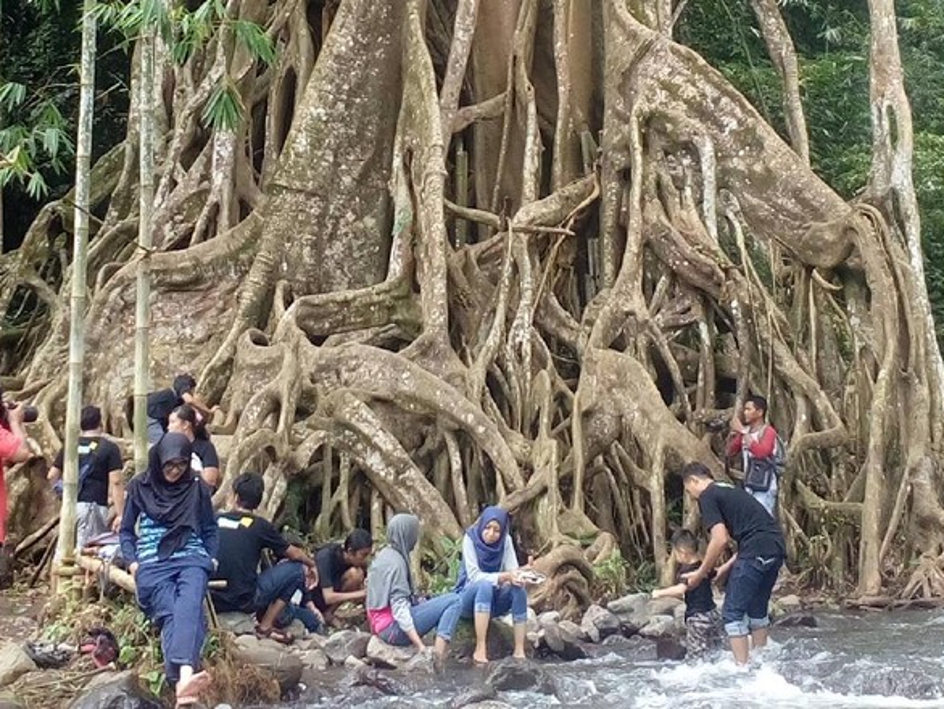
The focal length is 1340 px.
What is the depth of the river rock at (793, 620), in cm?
910.9
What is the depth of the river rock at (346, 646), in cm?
814.8
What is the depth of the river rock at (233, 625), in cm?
813.3
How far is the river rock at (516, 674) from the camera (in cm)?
740.2
